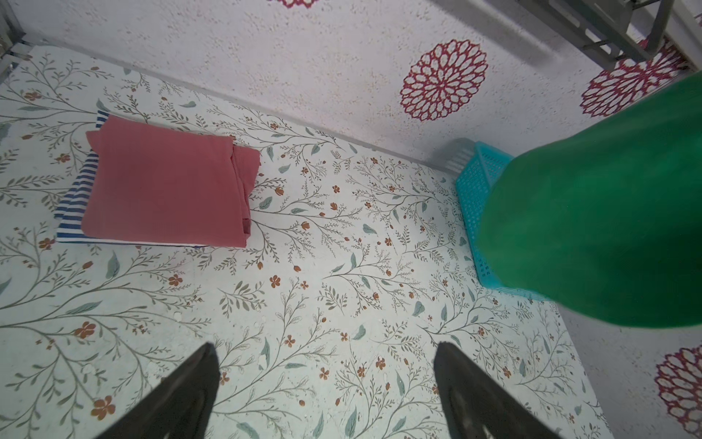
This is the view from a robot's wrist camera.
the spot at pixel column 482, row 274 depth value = 52.4 cm.
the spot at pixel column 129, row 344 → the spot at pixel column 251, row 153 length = 28.2 cm.
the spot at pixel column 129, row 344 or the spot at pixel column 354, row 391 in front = The spot at pixel column 129, row 344.
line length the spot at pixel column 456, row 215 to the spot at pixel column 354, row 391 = 44.6 cm.
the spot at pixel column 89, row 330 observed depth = 26.0 cm.
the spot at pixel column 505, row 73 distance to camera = 49.4 cm.
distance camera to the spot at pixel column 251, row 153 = 40.8 cm.
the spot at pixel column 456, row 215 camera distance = 60.3 cm.
